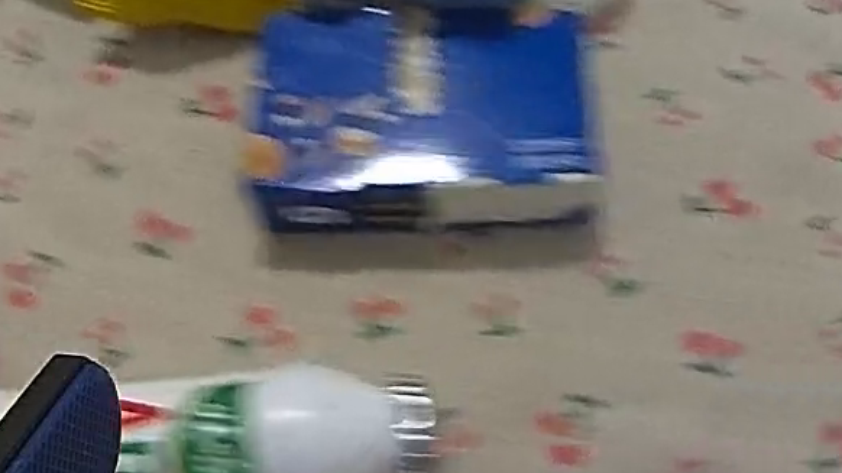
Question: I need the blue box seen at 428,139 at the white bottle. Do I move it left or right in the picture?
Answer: left

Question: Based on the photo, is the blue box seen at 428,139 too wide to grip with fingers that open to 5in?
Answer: no

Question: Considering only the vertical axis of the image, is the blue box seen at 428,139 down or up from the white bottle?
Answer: up

